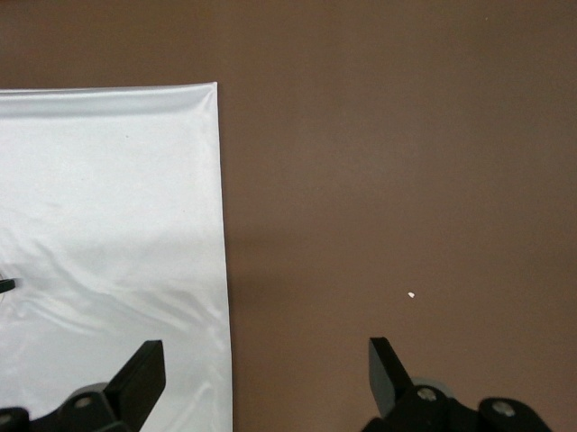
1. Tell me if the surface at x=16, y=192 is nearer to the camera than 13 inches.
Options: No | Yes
No
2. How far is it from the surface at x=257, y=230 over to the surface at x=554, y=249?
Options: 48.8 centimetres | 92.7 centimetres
48.8 centimetres
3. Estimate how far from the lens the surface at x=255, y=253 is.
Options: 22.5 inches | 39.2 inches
22.5 inches
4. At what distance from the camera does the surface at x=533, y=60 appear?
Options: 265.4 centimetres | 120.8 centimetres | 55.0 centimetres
55.0 centimetres
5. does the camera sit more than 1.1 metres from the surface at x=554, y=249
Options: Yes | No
No
